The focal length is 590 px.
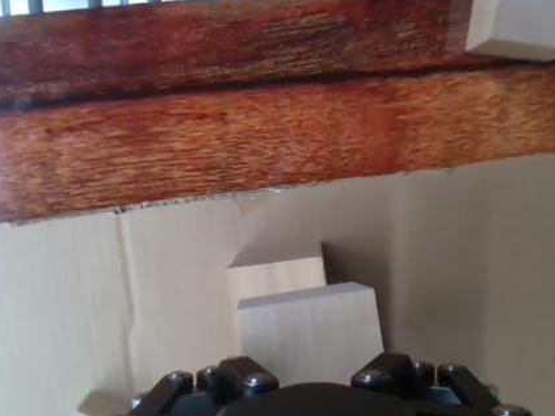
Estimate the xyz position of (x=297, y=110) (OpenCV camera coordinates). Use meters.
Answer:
(0.014, -0.068, 0.413)

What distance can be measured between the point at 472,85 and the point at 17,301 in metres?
0.350

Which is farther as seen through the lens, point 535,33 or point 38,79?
point 38,79

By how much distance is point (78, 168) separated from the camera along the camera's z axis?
0.423 meters

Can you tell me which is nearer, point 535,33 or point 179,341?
point 535,33

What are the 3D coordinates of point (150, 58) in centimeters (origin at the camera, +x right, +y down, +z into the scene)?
(-8.6, -10.2, 41.2)

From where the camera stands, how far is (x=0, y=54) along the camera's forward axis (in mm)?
416

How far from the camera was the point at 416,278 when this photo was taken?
1.366 ft

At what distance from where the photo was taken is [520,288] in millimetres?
414

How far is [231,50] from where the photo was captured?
1.345 ft

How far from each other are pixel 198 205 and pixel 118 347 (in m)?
0.115

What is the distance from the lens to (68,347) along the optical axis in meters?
0.430

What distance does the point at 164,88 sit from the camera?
0.414 metres

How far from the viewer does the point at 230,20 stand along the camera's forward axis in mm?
408

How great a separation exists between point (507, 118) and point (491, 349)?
0.166 meters

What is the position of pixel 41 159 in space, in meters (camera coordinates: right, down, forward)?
(-0.161, -0.033, 0.423)

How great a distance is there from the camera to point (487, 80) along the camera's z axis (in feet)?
1.328

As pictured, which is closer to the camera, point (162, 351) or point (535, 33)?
point (535, 33)

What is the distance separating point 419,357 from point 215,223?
0.174 meters

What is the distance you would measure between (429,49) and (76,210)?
27.0 cm

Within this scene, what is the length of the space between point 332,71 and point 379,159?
2.75 inches
